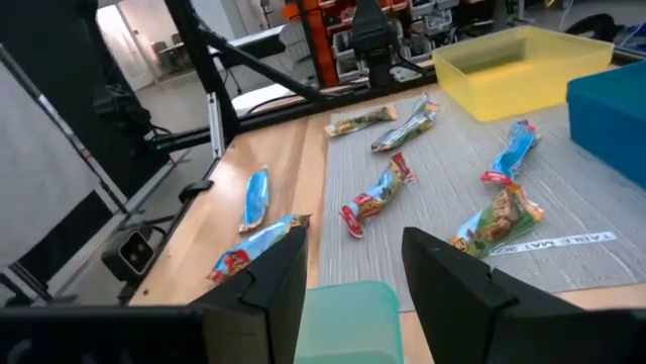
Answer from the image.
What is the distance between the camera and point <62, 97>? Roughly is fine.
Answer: Roughly 2.4 m.
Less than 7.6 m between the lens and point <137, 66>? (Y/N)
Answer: Y.
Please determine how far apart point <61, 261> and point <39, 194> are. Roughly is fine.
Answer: Roughly 0.5 m.
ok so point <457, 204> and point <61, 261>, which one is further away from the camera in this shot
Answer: Point <61, 261>.
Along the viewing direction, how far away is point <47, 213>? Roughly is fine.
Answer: Roughly 2.2 m.
